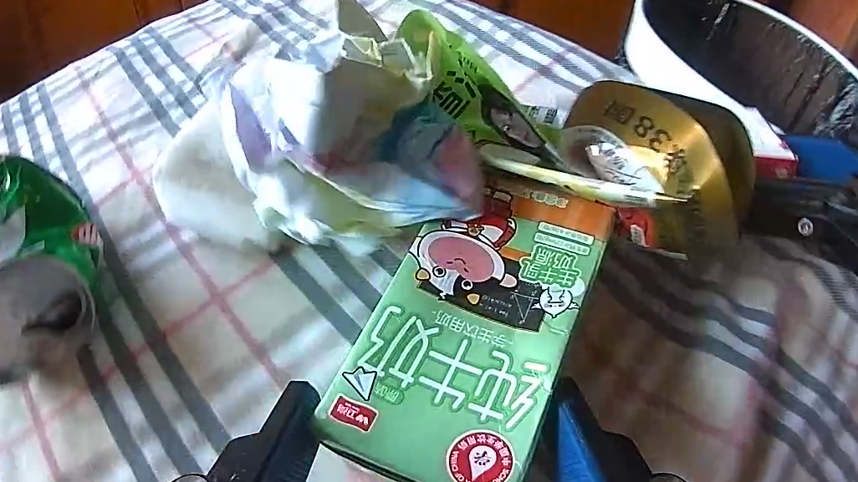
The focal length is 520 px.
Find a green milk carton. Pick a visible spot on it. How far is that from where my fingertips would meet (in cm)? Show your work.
Where the fingertips would meet: at (425, 393), depth ≈ 13.1 cm
Green milk carton: at (440, 394), depth ≈ 10.5 cm
Ahead = object depth - fingertip depth = 10.5 - 13.1 = -2.6 cm
Right of the fingertips ≈ 0.3 cm
Down from the fingertips ≈ -0.6 cm
Total distance = √(ahead² + right² + down²) = √((-2.6)² + 0.3² + (-0.6)²) = 2.7 cm
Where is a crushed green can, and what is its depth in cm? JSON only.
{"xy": [2, 292], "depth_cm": 10.8}
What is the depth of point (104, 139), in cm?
20.6
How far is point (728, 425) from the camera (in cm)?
12.9
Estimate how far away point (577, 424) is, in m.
0.095
